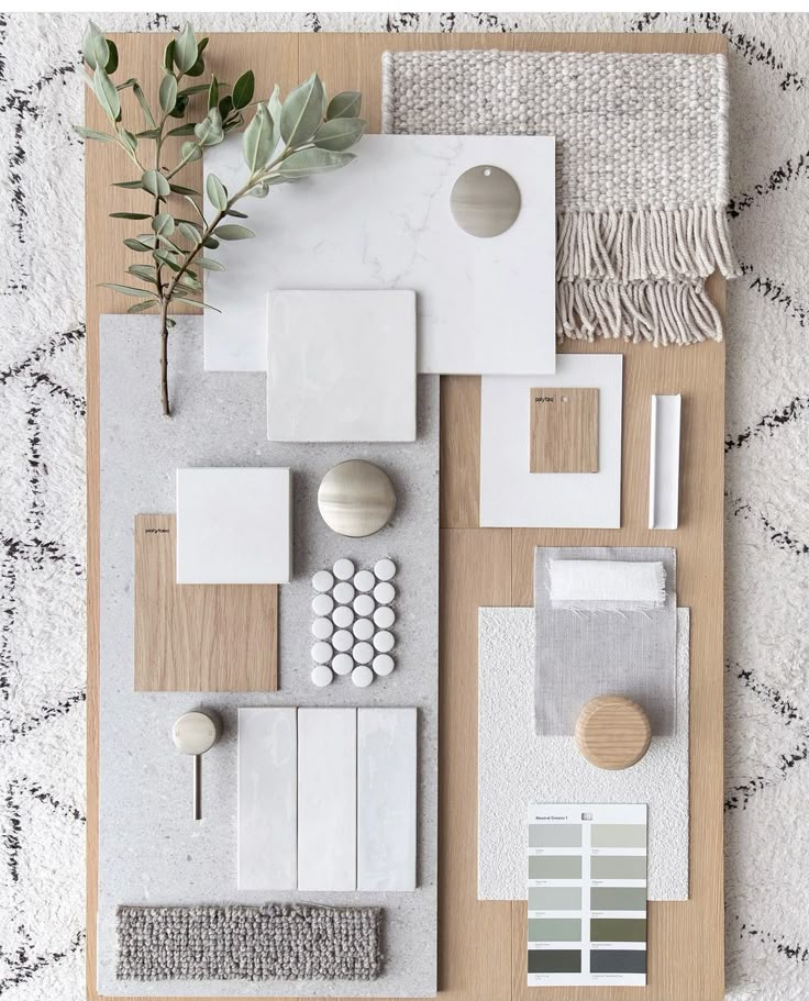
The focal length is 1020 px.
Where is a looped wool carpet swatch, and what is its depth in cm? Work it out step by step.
Location: (600, 173)
Edges: (386, 54), (719, 318)
Apparent size = sqrt((719 - 386)^2 + (318 - 54)^2) = 425 px
Real size: about 36.7 cm
Depth = focal length * real size / apparent size = 1020 * 36.7 / 425 = 88.1 cm
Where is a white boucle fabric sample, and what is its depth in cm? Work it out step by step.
Location: (565, 766)
Edges: (479, 614), (686, 898)
Apparent size = sqrt((686 - 479)^2 + (898 - 614)^2) = 351 px
Real size: about 31.2 cm
Depth = focal length * real size / apparent size = 1020 * 31.2 / 351 = 90.7 cm
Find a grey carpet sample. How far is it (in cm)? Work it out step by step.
Location: (248, 944)
Edges: (119, 944), (380, 944)
Apparent size = 380 - 119 = 261 px
Real size: about 22.8 cm
Depth = focal length * real size / apparent size = 1020 * 22.8 / 261 = 89.1 cm
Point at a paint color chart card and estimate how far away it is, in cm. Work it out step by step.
Location: (585, 896)
Edges: (585, 805), (585, 983)
Apparent size = 983 - 805 = 178 px
Real size: about 15.8 cm
Depth = focal length * real size / apparent size = 1020 * 15.8 / 178 = 90.5 cm
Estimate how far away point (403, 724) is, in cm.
89.0
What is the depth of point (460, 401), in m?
0.899
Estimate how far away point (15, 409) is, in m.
0.932
